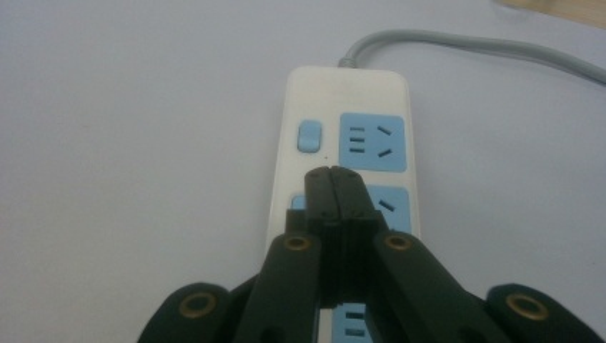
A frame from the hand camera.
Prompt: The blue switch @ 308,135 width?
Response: ~1.2 cm

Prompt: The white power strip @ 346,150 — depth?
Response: ~16.3 cm

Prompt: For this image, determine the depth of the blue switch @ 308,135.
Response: ~16.6 cm

